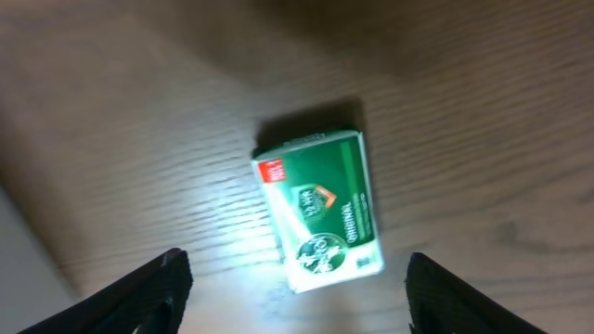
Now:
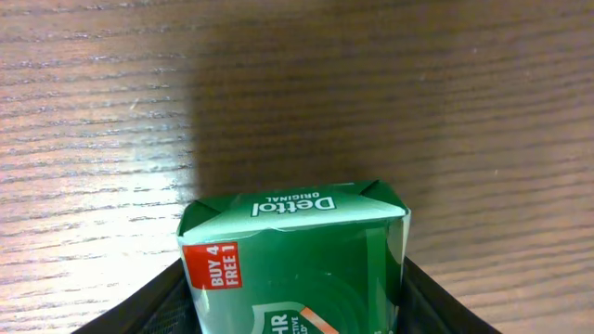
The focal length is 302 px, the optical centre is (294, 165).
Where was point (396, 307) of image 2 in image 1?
on the gripper
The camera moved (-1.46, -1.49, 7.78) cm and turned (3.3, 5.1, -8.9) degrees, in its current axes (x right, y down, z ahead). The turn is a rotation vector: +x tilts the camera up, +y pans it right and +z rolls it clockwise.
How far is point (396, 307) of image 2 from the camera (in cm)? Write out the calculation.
Match in image 1: it moves with the camera, so can't triangulate
Depth by eye: about 7.2 cm
